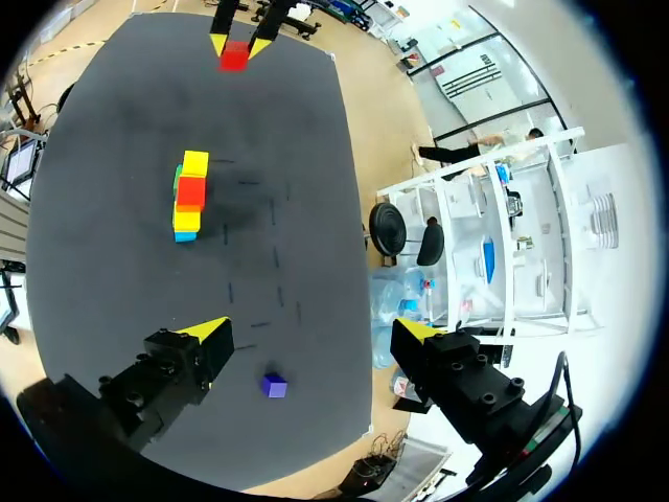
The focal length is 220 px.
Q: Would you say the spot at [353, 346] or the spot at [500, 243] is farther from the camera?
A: the spot at [500, 243]
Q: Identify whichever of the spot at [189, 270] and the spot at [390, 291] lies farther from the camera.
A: the spot at [390, 291]
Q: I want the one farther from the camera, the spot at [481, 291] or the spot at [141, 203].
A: the spot at [481, 291]
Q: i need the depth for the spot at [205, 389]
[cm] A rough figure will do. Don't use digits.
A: six centimetres
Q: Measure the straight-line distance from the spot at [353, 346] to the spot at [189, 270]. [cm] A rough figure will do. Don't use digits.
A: thirty-six centimetres
